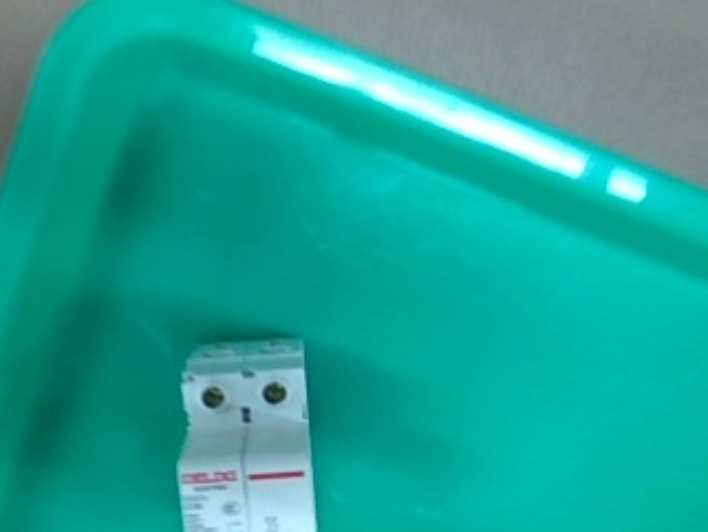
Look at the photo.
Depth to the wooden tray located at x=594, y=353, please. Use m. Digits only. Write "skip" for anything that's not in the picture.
skip
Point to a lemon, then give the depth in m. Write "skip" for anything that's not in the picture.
skip
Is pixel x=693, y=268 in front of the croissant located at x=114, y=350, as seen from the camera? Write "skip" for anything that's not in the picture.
skip
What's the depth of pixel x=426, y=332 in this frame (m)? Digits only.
0.288
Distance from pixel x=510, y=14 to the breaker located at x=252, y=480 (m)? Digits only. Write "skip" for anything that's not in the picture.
0.162
